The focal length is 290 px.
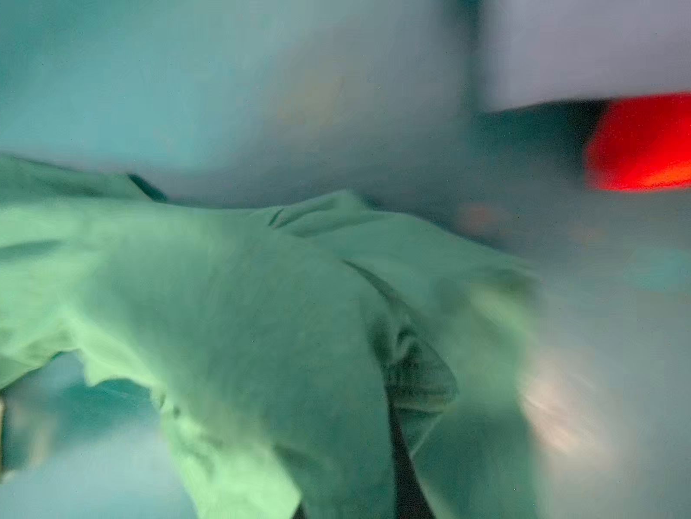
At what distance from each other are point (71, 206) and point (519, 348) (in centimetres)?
25.7

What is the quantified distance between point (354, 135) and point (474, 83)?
0.185 ft

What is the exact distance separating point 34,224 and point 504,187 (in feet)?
0.88

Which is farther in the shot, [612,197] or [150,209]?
[150,209]

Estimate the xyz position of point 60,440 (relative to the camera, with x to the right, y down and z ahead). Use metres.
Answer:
(-0.233, 0.138, 0.248)

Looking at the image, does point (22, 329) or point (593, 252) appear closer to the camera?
point (593, 252)

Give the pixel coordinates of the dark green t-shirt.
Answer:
[245, 305]

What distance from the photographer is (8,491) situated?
0.28 meters

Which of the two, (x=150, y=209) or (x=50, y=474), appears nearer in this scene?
(x=150, y=209)

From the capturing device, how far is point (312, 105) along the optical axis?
0.14 metres

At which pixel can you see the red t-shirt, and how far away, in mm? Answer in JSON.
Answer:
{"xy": [677, 139], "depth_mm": 79}

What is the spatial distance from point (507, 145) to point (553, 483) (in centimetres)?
14.4

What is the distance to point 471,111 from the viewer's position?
4.86 inches

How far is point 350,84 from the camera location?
0.14 meters

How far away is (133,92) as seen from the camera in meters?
0.18

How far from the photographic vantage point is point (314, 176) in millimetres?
150

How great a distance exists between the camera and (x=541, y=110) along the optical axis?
0.12 meters

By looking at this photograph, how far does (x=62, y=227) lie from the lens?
176mm

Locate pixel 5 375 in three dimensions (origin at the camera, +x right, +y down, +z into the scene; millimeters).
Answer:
(-266, 84, 235)
